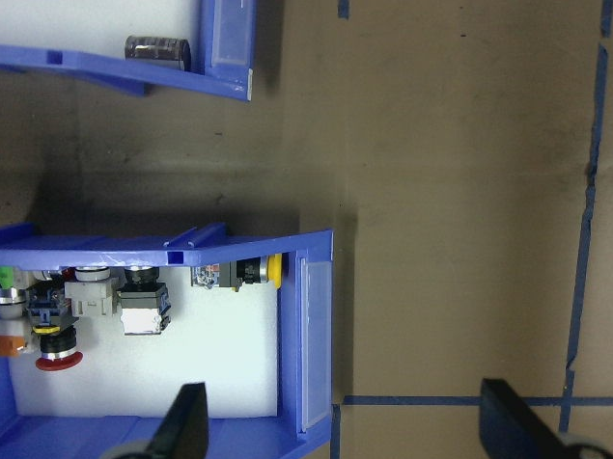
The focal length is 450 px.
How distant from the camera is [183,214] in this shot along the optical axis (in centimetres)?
43.6

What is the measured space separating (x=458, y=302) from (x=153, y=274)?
29.4cm

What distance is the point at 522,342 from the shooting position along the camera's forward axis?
451mm

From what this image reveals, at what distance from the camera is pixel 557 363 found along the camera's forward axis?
454 millimetres

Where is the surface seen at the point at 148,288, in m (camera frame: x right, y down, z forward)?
(-0.139, 0.052, 0.394)

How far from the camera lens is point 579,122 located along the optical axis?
0.415m

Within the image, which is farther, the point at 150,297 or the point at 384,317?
the point at 384,317

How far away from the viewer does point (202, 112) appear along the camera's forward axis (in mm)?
420

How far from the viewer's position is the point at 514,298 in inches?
17.46

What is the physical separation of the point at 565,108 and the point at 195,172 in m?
0.353

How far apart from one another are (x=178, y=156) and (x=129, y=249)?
0.465 ft

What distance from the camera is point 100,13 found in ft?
1.292

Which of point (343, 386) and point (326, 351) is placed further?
point (343, 386)

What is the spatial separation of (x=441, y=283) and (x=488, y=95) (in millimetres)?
184

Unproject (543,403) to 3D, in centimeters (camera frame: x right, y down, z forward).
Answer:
(24.7, 18.1, 46.1)

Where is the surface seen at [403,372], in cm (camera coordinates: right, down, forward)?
(9.9, 14.7, 45.8)

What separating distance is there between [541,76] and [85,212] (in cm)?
45.1

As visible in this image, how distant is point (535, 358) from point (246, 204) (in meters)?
0.331

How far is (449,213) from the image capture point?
0.431 meters

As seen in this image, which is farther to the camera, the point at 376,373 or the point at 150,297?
the point at 376,373

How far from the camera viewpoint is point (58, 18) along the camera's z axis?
0.395 meters
